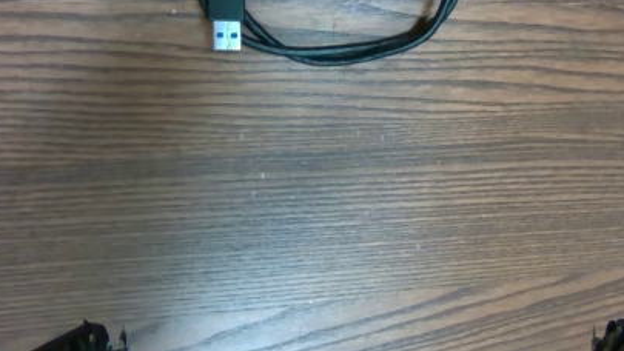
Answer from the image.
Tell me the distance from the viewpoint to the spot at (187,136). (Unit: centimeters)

25.2 centimeters

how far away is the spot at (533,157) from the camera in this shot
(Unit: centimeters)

27.7 centimeters

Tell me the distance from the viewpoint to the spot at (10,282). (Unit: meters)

0.265 meters

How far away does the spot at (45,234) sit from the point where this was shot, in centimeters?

26.0 centimeters

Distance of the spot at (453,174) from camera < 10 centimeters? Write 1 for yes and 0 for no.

0

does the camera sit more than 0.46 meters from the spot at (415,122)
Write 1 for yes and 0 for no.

0

